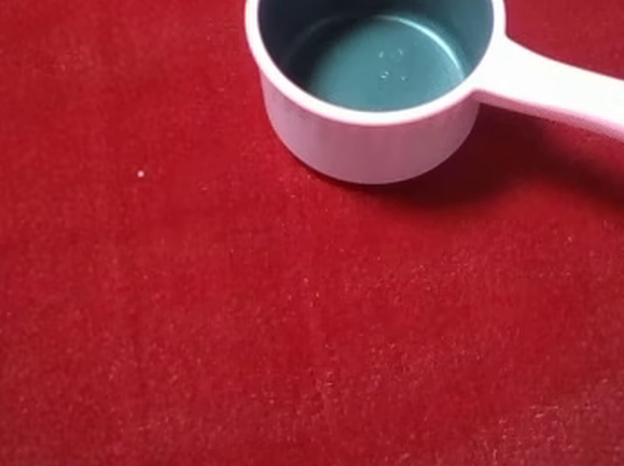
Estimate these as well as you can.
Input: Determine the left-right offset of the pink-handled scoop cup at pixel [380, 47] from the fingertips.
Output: The left/right displacement of the pink-handled scoop cup at pixel [380, 47] relative to the tool tip is 2.1 cm right.
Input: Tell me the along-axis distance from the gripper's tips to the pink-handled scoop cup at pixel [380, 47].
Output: Along where the gripper points, the separation between its tips and the pink-handled scoop cup at pixel [380, 47] is 29.3 cm.
